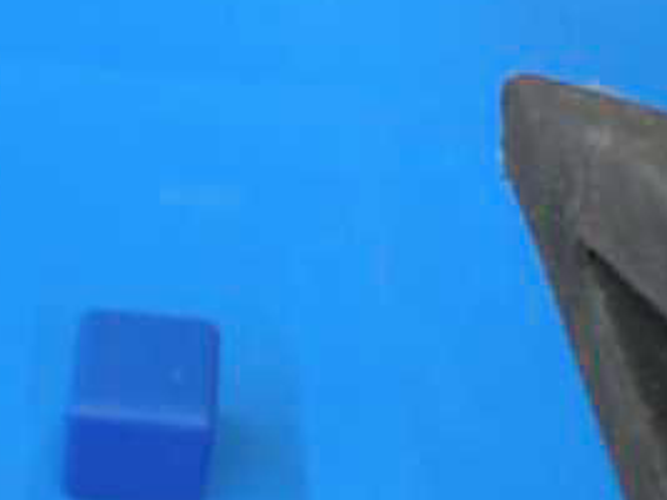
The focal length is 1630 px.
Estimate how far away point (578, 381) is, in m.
0.515
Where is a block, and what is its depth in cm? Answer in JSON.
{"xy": [141, 408], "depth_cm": 43.0}
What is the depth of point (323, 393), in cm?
49.8
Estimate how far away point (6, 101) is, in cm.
58.5
